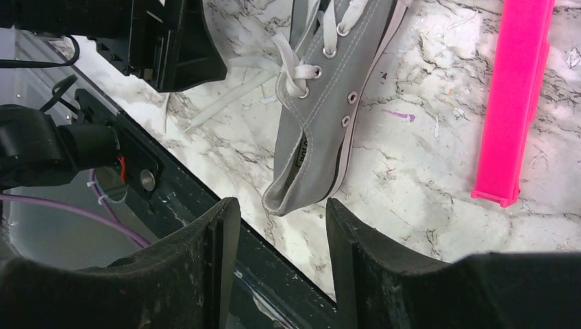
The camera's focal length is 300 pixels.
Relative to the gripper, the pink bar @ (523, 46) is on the right.
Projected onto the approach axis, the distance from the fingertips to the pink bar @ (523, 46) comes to 89 millimetres.
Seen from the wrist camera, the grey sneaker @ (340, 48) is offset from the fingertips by 38 millimetres to the right.
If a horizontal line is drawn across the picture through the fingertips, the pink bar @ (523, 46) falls above it.
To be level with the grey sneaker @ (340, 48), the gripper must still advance 108 millimetres.
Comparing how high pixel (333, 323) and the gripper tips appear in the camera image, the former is lower.
